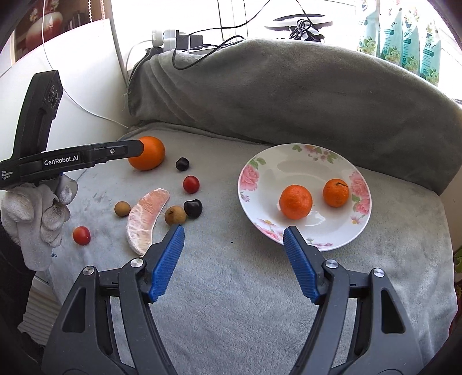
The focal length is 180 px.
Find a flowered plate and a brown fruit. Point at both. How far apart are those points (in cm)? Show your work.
Flowered plate: pixel (308, 166), depth ≈ 25.7 cm
Brown fruit: pixel (175, 215), depth ≈ 20.9 cm
Gap in the image plane ≈ 19.9 cm
Depth gap = 25.7 - 20.9 = 4.8 cm
Total distance = √(gap in the image plane² + depth gap²) = √(19.9² + 4.8²) = 20.5 cm
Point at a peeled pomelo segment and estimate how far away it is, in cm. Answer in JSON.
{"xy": [143, 215], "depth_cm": 22.1}
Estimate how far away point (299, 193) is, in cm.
19.4
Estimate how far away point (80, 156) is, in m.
0.106
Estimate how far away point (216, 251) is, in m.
0.192
